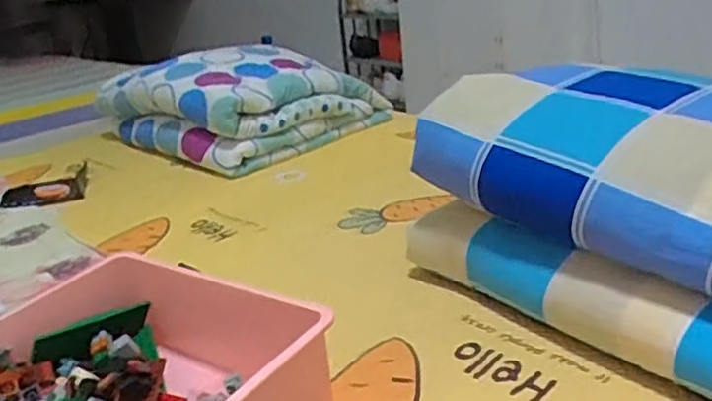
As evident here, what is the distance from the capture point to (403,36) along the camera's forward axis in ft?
7.59

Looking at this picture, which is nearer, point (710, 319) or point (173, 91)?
point (710, 319)

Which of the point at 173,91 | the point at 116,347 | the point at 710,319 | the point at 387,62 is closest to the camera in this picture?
the point at 710,319

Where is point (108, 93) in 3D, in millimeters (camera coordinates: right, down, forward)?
(-552, -239, 1479)

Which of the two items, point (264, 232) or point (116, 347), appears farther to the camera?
point (264, 232)

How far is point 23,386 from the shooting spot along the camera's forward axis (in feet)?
1.88

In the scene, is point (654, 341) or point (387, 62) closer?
point (654, 341)

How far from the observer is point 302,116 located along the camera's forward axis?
1.32 meters

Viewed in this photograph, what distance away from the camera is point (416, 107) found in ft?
8.52

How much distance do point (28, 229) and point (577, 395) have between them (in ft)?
2.94

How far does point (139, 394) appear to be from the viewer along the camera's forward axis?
526 millimetres

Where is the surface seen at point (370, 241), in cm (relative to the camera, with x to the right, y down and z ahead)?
(2.1, 5.9, 95.2)

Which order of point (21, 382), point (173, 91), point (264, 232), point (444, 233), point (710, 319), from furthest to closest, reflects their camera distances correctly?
point (173, 91) → point (264, 232) → point (444, 233) → point (21, 382) → point (710, 319)

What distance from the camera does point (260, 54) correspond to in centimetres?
140.9

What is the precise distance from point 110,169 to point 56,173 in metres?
0.19

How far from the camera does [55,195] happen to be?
1248mm

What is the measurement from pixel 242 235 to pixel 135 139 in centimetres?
62.2

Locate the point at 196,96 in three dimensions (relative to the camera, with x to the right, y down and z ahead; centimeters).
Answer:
(-30.0, -19.6, 124.7)

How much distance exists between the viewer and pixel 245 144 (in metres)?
1.23

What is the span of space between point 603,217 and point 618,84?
0.973 feet

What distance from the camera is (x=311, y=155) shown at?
1328 millimetres

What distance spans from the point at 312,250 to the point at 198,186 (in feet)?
1.21

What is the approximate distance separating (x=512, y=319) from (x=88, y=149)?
1144 mm
